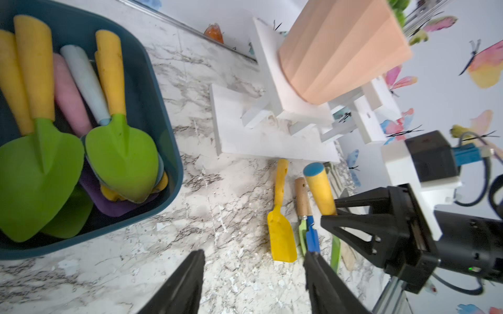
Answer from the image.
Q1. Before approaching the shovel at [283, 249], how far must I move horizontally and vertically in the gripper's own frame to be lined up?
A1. You'd move 2.2 inches right and 7.9 inches down.

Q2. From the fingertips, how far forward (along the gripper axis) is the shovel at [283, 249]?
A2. Approx. 6.4 inches.

